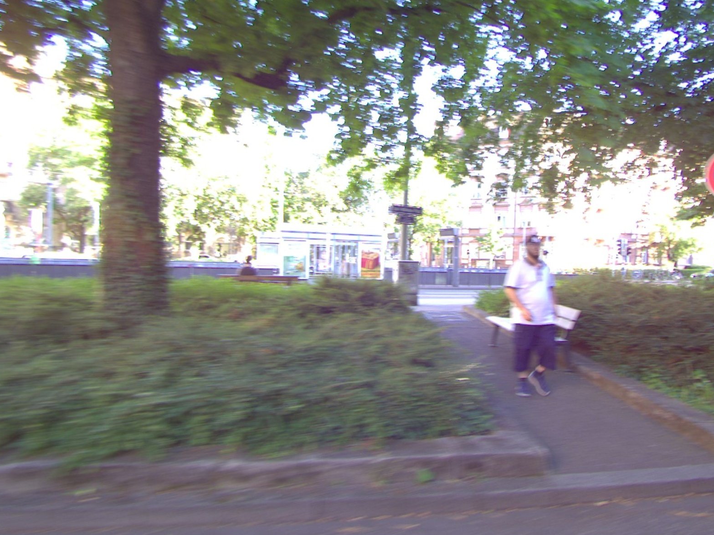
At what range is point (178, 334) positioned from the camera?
4336 millimetres

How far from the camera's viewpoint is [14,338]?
15.6ft

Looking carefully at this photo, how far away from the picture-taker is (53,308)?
5.27 m

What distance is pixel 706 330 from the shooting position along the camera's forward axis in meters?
4.81

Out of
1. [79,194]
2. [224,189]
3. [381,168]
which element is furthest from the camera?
[224,189]

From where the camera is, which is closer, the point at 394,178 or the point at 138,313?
the point at 138,313

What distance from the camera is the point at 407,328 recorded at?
4667 millimetres

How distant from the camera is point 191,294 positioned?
8036mm

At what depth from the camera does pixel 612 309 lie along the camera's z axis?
5.99 meters

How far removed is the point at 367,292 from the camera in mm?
7122

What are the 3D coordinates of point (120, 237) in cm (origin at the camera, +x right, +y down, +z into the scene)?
(-275, -33, 545)

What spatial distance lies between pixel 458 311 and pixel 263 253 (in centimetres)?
2199

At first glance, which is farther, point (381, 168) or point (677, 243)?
point (677, 243)

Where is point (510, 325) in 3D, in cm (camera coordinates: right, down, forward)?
(166, 60, 474)

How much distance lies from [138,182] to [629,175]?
46.5ft

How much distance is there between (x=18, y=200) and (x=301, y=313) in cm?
4377

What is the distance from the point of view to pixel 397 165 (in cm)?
958

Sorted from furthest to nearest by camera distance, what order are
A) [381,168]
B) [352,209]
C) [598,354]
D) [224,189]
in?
[352,209] > [224,189] > [381,168] > [598,354]

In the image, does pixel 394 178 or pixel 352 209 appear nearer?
pixel 394 178

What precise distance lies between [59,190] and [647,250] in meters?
69.1

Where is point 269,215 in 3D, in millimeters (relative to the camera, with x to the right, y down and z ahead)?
(-7997, -4645, 42118)

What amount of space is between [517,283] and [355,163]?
5.70 metres

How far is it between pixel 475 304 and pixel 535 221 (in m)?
44.5
